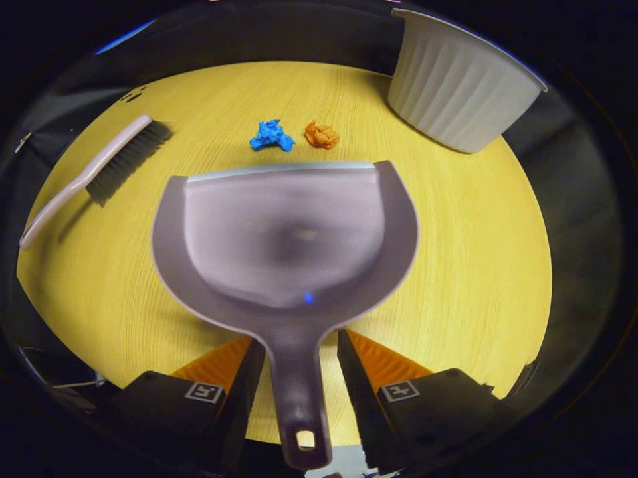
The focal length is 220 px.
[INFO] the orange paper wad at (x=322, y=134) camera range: 21 centimetres
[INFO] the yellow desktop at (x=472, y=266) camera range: 19 centimetres
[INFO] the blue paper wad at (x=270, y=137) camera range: 20 centimetres
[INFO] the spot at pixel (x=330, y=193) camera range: 18 centimetres
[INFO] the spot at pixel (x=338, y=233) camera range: 17 centimetres
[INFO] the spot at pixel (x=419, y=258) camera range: 19 centimetres
